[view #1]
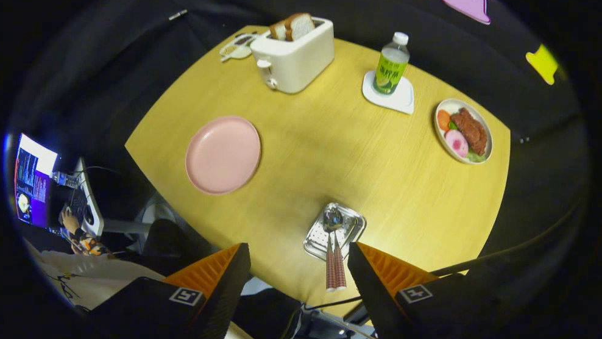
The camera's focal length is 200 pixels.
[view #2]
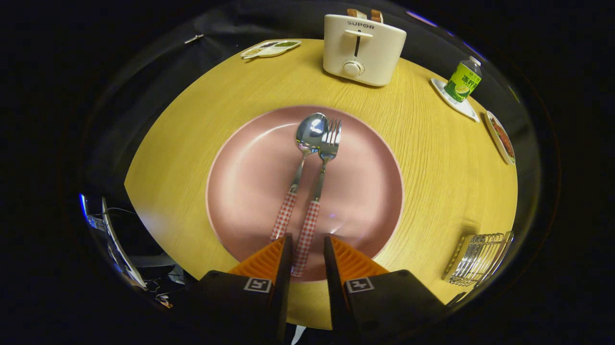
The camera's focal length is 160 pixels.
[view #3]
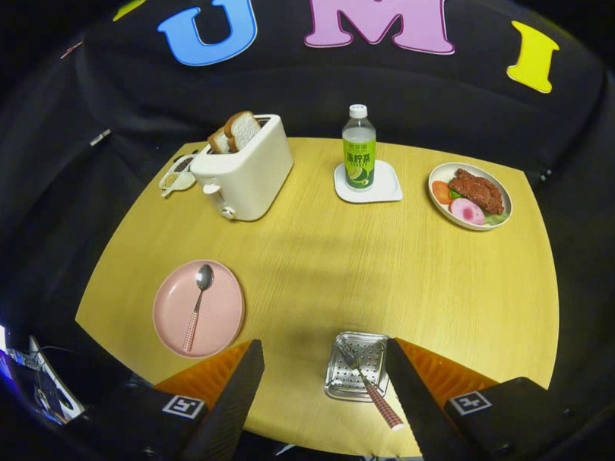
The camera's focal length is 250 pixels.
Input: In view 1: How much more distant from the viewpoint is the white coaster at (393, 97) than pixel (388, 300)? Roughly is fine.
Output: 15 inches
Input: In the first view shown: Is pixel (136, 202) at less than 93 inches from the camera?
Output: Yes
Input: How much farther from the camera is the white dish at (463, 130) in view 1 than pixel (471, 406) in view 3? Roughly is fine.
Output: 12 inches
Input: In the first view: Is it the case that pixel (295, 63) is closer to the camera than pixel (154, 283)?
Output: No
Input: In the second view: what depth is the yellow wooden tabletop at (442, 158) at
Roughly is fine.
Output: 7 inches
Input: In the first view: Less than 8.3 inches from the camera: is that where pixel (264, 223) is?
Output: No
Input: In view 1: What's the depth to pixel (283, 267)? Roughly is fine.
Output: 14 inches
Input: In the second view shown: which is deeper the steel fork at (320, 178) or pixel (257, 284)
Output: The steel fork at (320, 178)
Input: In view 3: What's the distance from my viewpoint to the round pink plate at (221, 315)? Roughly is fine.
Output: 16 inches
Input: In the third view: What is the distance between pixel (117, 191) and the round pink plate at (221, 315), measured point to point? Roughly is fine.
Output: 42 inches
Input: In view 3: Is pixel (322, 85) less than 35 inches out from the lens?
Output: Yes
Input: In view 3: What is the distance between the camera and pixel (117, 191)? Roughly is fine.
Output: 38 inches
